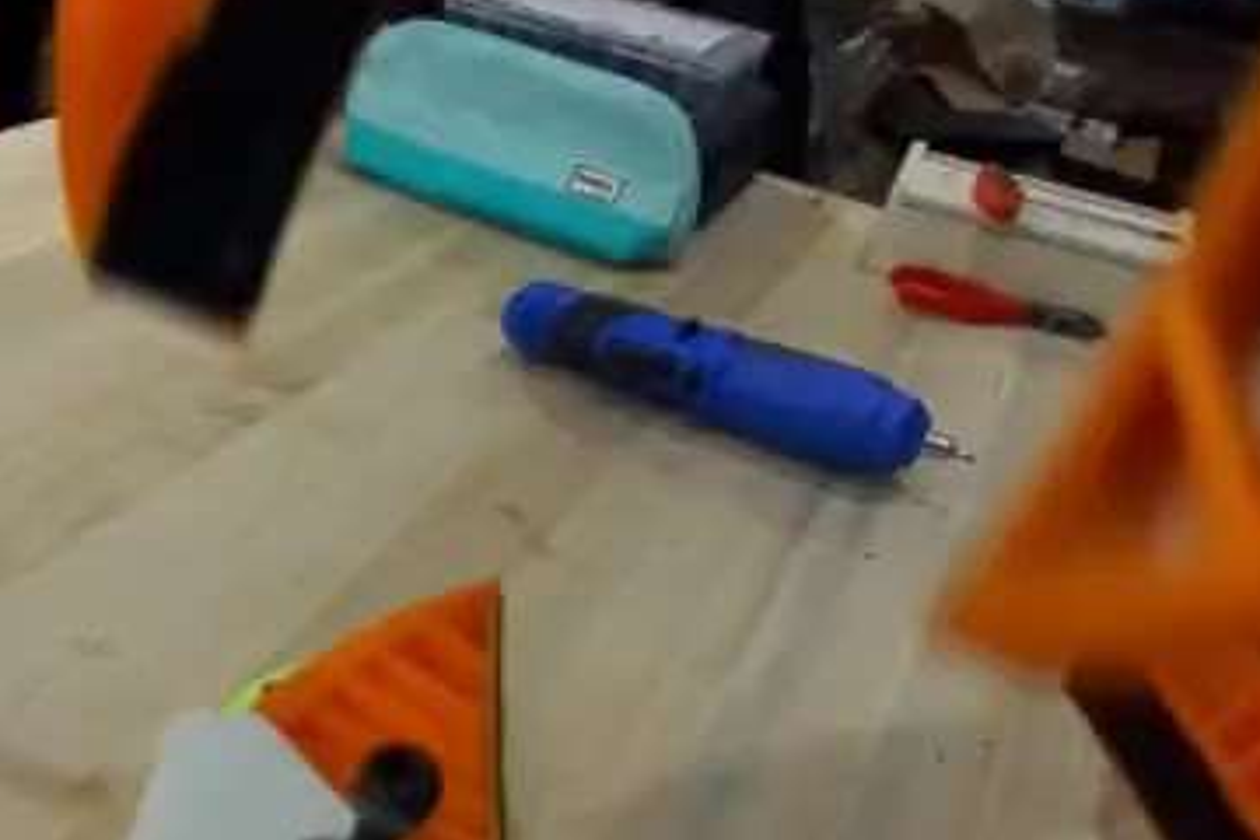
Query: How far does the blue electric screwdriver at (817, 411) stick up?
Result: 1.6 inches
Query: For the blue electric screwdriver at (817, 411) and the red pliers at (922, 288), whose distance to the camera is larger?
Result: the red pliers
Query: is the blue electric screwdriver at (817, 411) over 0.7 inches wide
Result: yes
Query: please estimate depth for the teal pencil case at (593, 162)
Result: 29.0 inches
